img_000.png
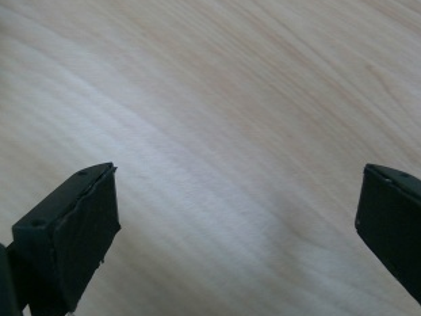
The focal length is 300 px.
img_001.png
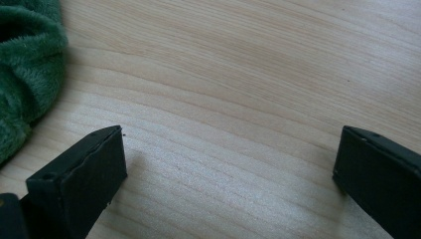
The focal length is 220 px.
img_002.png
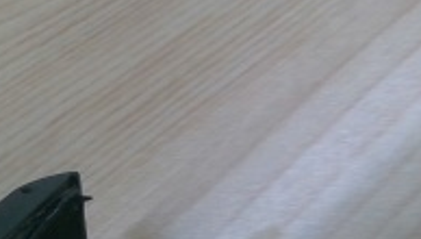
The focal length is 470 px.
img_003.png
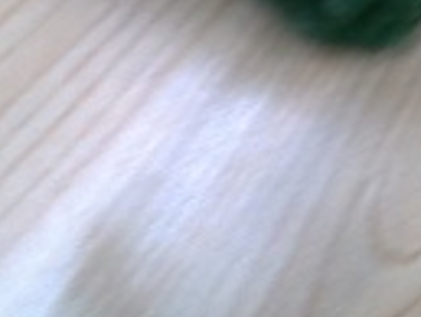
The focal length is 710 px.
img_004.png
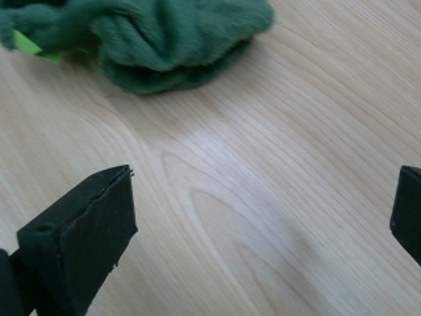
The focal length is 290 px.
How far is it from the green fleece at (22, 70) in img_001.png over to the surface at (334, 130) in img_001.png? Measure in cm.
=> The straight-line distance between the green fleece at (22, 70) in img_001.png and the surface at (334, 130) in img_001.png is 15.1 centimeters.
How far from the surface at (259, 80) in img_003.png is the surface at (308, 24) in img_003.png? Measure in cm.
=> The distance of the surface at (308, 24) in img_003.png from the surface at (259, 80) in img_003.png is about 1.6 centimeters.
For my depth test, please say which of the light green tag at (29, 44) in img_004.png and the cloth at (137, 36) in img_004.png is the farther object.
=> As for the light green tag at (29, 44) in img_004.png and the cloth at (137, 36) in img_004.png, the farther away is the light green tag.
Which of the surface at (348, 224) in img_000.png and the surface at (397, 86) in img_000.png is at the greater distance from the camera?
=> Between the surface at (397, 86) in img_000.png and the surface at (348, 224) in img_000.png, the one that lies farther from the camera is the surface at (397, 86) in img_000.png.
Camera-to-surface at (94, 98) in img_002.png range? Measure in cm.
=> The estimated depth of the surface at (94, 98) in img_002.png from the camera is 13.9 centimeters.
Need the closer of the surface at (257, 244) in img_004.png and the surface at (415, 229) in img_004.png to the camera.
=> Of the surface at (257, 244) in img_004.png and the surface at (415, 229) in img_004.png, the shallower in depth is the surface at (415, 229) in img_004.png.
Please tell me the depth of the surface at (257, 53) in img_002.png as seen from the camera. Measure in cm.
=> The distance between the lens and the surface at (257, 53) in img_002.png is 13.8 centimeters.
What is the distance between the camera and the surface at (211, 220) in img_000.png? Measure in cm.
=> The depth of the surface at (211, 220) in img_000.png is 13.0 centimeters.
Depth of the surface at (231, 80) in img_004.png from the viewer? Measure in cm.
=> The surface at (231, 80) in img_004.png appears at a camera distance of 18.6 centimeters.
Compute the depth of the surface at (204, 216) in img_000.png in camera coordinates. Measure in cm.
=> The surface at (204, 216) in img_000.png appears at a camera distance of 13.0 centimeters.
